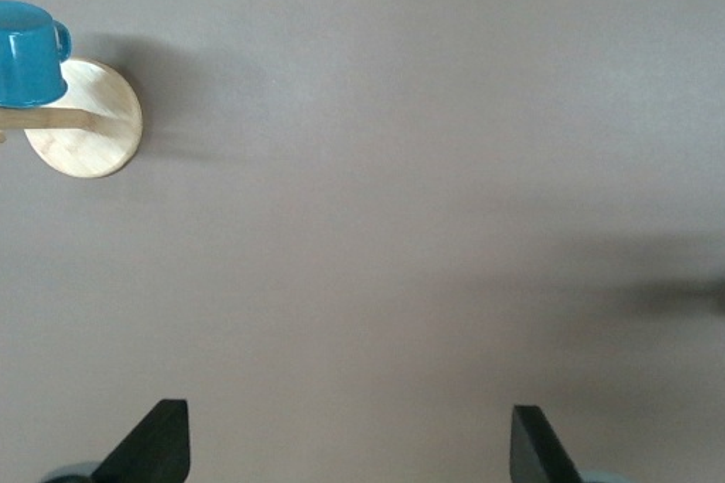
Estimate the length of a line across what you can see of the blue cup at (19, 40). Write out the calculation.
Physical size ~ 8.9 cm
Opposite edges: (19, 2), (19, 106)
Apparent size = 106 - 2 = 104 px
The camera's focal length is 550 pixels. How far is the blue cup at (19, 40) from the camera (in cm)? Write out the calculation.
Distance = focal length * physical size / apparent size = 550 * 8.9 / 104 = 47.1 cm
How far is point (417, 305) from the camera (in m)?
0.65
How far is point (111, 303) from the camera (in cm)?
65.3
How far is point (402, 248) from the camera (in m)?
0.64
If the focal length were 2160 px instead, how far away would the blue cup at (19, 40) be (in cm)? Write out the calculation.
Distance = focal length * physical size / apparent size = 2160 * 8.9 / 104 = 184.8 cm
